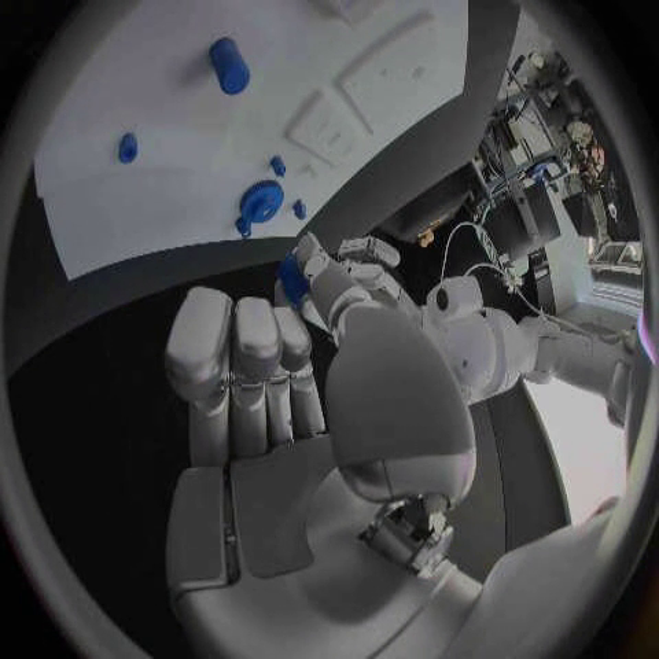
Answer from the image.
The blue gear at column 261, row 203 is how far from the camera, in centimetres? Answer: 20.1 cm
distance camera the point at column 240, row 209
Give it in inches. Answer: 7.9 in
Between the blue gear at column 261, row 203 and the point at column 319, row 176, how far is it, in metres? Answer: 0.094 m
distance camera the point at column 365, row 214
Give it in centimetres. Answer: 49.6 cm
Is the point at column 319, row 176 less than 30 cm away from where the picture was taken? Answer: Yes
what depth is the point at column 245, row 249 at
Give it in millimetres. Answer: 313 mm
